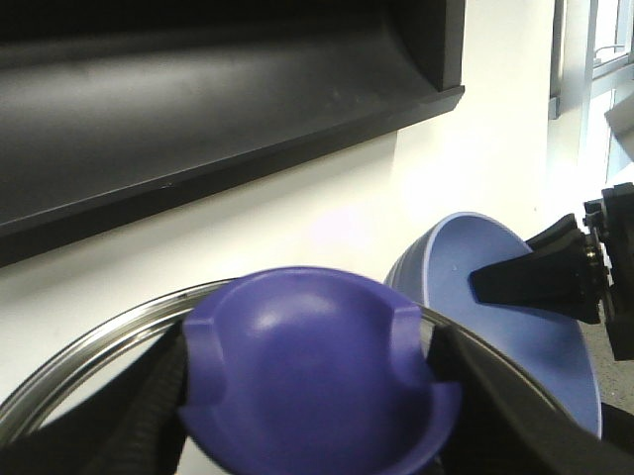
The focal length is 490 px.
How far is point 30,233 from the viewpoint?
8.99 inches

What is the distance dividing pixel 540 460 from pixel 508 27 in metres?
0.680

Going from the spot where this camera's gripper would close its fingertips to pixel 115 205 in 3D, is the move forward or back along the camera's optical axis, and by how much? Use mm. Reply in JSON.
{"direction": "forward", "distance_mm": 137}

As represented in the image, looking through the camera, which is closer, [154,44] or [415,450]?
[415,450]

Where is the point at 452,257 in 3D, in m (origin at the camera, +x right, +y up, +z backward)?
(0.087, -0.026, -0.315)

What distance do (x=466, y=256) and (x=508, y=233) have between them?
1.18 inches

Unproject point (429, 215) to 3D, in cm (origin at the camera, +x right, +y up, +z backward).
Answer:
(13.7, 0.3, -59.7)

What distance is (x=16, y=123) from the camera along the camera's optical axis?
243 mm

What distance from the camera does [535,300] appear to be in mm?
307

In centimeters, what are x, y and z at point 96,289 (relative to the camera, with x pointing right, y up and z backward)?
(-14.6, -4.7, -32.4)

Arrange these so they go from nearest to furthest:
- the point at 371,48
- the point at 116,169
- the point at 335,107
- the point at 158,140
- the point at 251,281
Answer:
the point at 251,281 → the point at 116,169 → the point at 158,140 → the point at 335,107 → the point at 371,48

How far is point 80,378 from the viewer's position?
137 millimetres

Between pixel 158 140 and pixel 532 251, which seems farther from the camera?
pixel 532 251

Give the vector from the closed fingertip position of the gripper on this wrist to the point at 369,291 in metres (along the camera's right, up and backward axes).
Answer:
(0.013, 0.015, -0.002)

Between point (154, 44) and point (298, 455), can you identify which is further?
point (154, 44)

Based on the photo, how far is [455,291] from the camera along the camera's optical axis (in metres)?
0.319

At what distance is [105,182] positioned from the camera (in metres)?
0.256

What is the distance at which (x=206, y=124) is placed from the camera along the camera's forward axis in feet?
1.003

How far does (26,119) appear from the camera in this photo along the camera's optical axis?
0.246 metres

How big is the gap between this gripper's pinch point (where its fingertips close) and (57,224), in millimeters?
175

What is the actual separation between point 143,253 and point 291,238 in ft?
0.459

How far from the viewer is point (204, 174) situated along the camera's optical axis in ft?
0.944

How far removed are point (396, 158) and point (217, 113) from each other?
26.6cm

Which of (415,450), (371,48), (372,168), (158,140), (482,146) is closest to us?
(415,450)

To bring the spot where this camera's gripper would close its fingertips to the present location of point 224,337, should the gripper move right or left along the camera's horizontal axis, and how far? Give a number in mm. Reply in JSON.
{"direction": "left", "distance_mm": 19}

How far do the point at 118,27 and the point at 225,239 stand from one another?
6.72 inches
